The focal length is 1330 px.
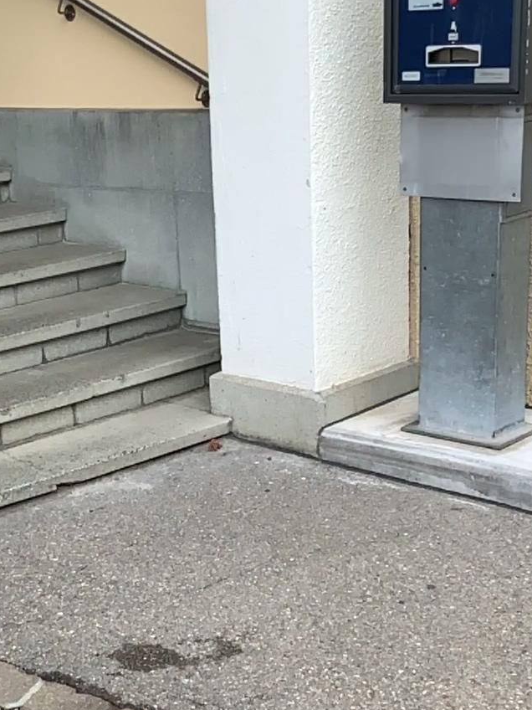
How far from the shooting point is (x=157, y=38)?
16.2ft

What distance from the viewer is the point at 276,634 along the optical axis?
314 cm

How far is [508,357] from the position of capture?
3989 millimetres

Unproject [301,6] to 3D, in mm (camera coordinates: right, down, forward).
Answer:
(102, -1014, 3991)

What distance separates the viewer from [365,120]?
173 inches

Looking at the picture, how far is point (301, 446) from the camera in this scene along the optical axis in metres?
4.28

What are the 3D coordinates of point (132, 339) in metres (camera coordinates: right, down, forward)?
(-0.49, -0.06, 4.86)

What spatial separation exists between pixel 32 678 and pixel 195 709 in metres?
0.41

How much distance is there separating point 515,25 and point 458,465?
1.26m

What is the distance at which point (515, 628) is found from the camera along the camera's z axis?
3.15m

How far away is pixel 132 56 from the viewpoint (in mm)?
5051

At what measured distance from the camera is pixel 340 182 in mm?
4310

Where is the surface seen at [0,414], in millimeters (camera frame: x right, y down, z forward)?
(-865, 194, 4302)

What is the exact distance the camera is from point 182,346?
16.0ft
